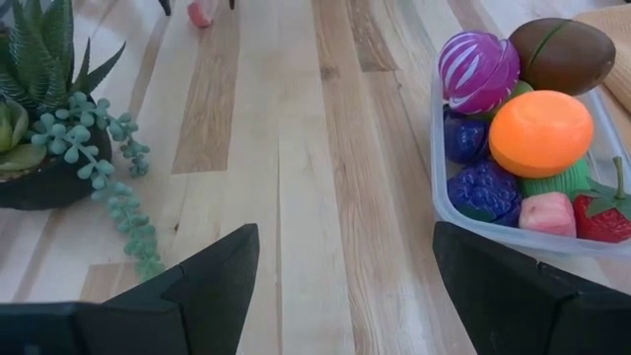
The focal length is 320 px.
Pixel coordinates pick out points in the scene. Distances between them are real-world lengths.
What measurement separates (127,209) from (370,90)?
237 millimetres

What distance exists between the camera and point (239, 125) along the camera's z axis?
0.962 feet

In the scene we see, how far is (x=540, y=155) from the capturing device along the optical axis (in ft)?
0.604

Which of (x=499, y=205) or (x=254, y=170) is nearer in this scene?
(x=499, y=205)

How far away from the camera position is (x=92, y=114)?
0.710 feet

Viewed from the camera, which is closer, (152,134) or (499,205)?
(499,205)

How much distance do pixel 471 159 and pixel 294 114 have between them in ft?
0.516

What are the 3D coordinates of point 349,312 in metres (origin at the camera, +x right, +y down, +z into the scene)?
(0.021, 0.084, 0.203)

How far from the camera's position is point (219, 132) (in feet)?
0.947

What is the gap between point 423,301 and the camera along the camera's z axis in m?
0.207

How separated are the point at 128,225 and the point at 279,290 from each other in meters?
0.116

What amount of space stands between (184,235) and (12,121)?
0.124 m

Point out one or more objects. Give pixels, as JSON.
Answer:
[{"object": "tupperware", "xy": [473, 223]}]

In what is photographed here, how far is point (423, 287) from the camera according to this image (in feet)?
0.695

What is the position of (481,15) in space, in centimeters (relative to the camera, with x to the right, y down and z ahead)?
(20.5, -20.5, 39.5)

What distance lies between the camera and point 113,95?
31.7cm

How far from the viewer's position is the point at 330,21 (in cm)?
38.9
